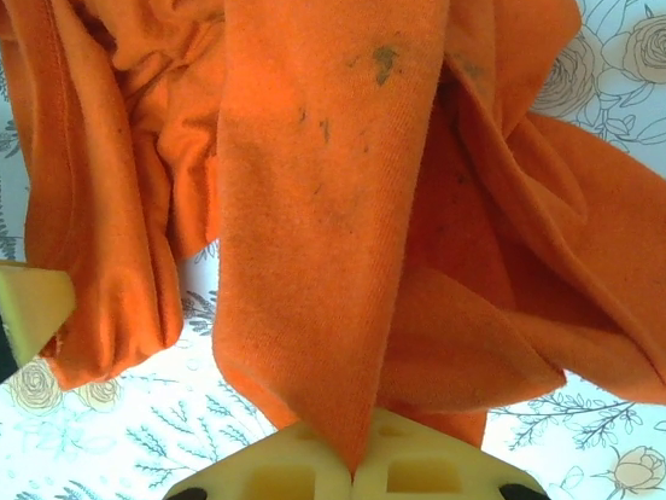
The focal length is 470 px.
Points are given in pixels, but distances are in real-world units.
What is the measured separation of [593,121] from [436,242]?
0.08 meters

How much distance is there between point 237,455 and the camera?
72 millimetres

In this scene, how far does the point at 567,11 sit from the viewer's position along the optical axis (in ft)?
0.55

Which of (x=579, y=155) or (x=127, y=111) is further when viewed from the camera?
(x=127, y=111)

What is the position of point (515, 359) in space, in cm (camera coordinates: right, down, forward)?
(5.0, 3.0, 12.7)

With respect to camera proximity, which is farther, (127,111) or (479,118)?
(127,111)

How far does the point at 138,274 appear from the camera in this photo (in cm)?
19.5

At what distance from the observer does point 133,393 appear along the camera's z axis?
0.24 m

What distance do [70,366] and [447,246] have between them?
0.17m

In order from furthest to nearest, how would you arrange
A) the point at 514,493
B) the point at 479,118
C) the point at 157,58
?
the point at 157,58 > the point at 479,118 > the point at 514,493

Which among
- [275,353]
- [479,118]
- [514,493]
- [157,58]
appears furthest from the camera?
[157,58]

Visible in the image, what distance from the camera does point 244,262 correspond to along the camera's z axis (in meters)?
0.09

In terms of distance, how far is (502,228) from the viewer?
0.555 feet

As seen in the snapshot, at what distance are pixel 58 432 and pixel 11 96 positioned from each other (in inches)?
6.92

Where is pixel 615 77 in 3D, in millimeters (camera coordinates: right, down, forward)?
(110, -67, 179)

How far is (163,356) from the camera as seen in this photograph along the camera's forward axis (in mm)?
233

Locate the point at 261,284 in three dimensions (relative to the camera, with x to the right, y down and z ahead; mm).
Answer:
(-13, 6, 84)

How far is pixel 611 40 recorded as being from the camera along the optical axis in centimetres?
17.9

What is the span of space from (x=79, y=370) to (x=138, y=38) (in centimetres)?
14.1

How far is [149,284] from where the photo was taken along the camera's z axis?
0.20 meters

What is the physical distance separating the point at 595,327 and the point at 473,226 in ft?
0.18

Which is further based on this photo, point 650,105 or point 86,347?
point 86,347

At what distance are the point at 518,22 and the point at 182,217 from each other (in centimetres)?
15.7
